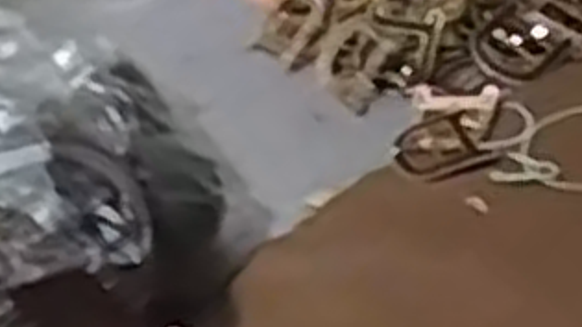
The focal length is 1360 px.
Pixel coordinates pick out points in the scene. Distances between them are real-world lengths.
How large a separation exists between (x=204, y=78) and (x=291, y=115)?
0.067 m

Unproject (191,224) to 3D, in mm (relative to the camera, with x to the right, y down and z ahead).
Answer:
(-46, 29, 640)

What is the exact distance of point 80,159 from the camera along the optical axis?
60.3 cm

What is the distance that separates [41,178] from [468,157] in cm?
22.9

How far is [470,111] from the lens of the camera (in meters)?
0.728

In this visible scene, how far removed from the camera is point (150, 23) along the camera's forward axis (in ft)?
2.785

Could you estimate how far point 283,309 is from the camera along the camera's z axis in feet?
2.067

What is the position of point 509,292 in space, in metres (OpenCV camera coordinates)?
(0.097, 0.058, 0.600)

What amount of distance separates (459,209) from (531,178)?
47mm

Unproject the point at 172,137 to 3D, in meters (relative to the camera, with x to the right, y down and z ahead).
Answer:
(-0.056, -0.012, 0.659)

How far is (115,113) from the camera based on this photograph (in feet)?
2.120

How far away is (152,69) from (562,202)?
0.280 meters

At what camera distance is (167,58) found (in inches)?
32.61

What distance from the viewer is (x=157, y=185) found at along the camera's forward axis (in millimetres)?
633

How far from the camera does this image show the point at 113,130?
0.634 meters

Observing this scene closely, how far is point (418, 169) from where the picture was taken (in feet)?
2.305

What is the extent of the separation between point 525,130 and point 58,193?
0.842 ft

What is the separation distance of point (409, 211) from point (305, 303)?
0.247 feet
